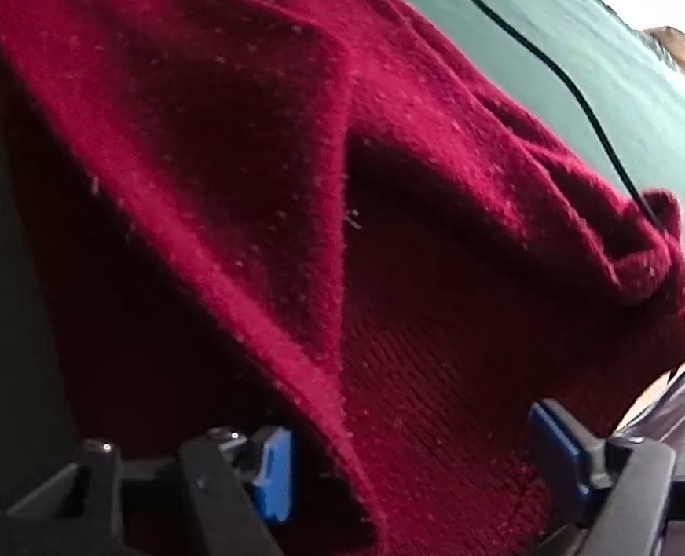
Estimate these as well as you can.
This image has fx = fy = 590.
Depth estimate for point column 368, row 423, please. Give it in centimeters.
17.2 cm

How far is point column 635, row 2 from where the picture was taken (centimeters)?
83.2 cm

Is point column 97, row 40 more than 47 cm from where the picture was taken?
no

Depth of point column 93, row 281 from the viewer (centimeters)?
16.7 cm

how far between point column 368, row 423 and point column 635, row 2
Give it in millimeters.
963 mm

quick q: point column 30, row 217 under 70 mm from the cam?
no

